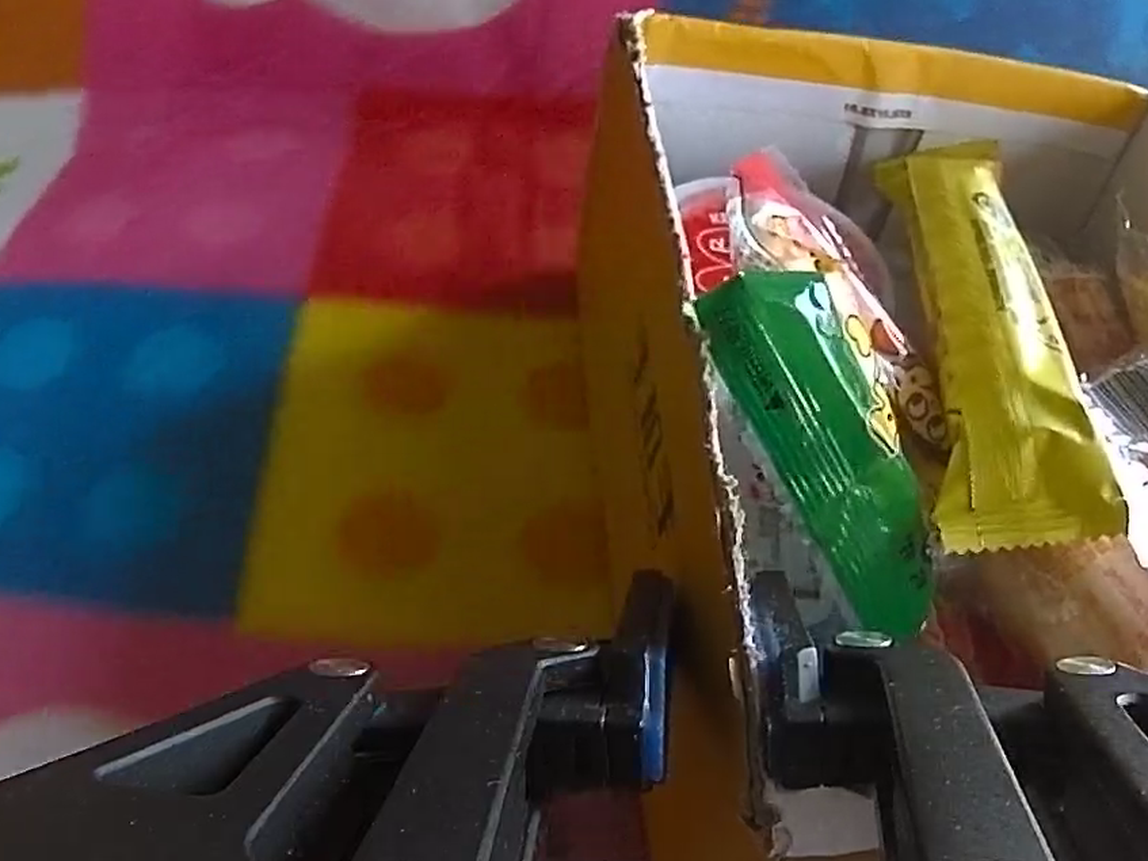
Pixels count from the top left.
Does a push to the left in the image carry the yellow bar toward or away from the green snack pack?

Toward.

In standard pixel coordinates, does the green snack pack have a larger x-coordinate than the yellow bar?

No.

